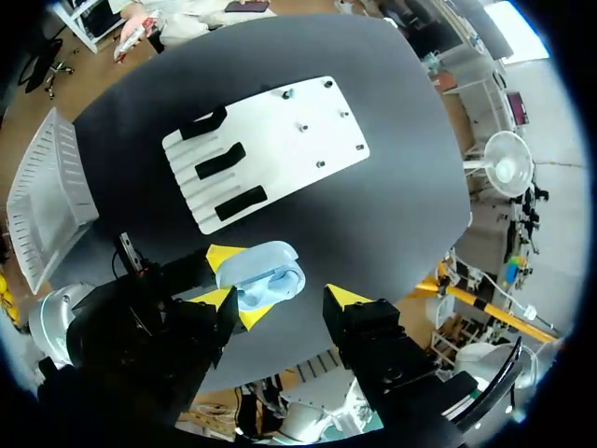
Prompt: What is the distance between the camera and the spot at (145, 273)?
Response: The camera is 10.8 cm from the spot at (145, 273).

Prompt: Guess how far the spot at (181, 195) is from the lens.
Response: Approximately 25.5 cm.

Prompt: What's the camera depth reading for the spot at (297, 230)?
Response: Estimated at 29.9 cm.

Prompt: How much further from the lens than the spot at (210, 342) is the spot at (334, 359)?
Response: Roughly 41.7 cm farther from the camera.

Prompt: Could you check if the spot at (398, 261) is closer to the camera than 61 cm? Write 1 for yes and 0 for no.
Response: 1

